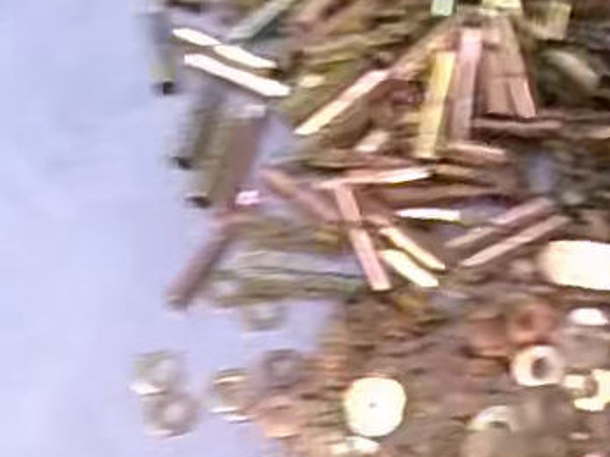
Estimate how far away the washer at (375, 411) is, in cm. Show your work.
Endpoints: (342, 405), (406, 405)
Actual size ≈ 2.2 cm
Size in pixels = 406 − 342 = 64 px
Focal length ≈ 1000 px
Distance = focal length × actual size ÷ size in pixels = 1000 × 2.2 ÷ 64 = 34.4 cm
